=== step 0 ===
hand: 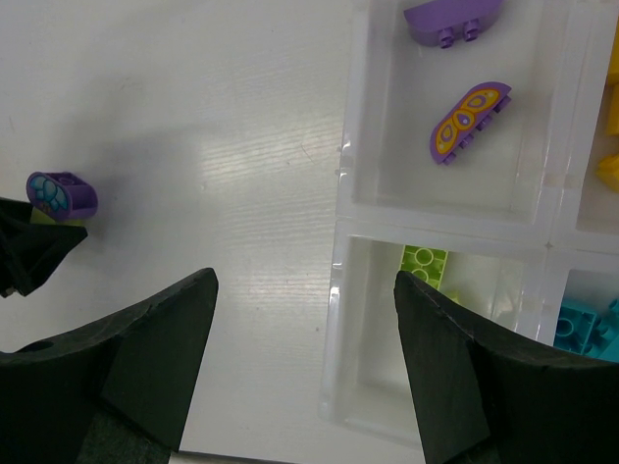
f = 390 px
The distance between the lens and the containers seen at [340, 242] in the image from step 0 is 9.4 inches.
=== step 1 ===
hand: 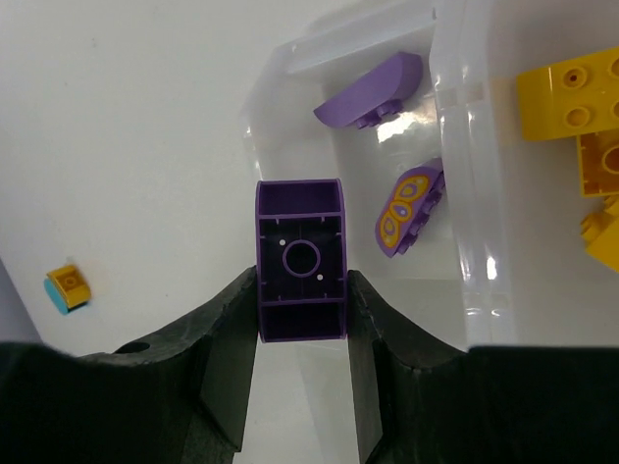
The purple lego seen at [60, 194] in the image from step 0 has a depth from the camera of 14.5 inches.
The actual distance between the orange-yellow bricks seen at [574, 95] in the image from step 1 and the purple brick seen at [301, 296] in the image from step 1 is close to 5.5 inches.
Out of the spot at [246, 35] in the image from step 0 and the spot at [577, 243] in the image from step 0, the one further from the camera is the spot at [246, 35] in the image from step 0.
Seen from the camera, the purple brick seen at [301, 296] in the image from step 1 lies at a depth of 5.4 inches.
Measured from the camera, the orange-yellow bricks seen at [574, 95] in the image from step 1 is 6.1 inches away.
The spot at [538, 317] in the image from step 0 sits 8.1 inches from the camera.
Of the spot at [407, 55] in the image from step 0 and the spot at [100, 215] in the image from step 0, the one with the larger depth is the spot at [100, 215] in the image from step 0.
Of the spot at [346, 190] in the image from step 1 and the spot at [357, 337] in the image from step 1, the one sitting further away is the spot at [346, 190] in the image from step 1.
